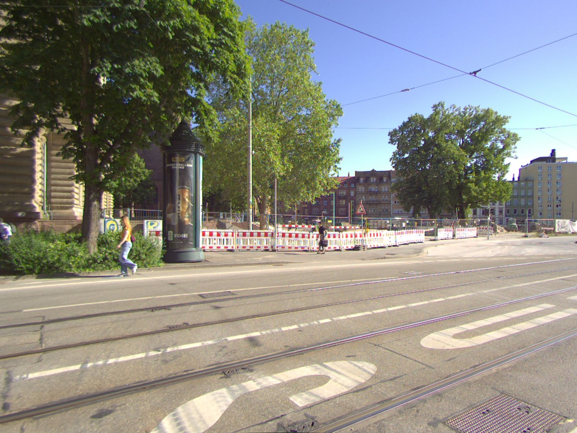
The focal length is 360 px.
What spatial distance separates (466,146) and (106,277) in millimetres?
62230

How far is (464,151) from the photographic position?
2485 inches

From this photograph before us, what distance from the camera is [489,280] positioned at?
8.90m

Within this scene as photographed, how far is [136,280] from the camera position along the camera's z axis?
8.99 metres

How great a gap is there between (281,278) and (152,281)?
3293 millimetres

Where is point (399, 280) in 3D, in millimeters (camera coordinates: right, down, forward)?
(2755, 1545, 8858)

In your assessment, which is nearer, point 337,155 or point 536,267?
point 536,267

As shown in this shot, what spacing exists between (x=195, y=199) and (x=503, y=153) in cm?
6661

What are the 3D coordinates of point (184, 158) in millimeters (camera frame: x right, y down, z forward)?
(-3901, -2069, 13233)

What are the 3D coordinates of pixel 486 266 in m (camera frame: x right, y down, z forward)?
(6.48, 1.57, 11.66)

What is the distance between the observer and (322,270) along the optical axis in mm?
10710

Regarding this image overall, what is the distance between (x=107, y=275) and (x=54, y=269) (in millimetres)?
1760

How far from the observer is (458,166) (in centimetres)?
5485

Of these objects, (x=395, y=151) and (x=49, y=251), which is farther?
(x=395, y=151)

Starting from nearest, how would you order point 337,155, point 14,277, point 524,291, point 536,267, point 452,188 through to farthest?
1. point 524,291
2. point 14,277
3. point 536,267
4. point 337,155
5. point 452,188

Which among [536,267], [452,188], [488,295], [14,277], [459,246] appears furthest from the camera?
[452,188]

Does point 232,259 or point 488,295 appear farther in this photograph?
point 232,259

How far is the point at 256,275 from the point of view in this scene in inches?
387

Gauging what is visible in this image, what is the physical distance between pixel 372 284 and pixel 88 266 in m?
8.45

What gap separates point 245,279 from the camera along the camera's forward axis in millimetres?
9057

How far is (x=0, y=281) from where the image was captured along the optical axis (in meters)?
9.11

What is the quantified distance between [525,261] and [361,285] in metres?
8.64

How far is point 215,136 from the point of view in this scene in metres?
14.2
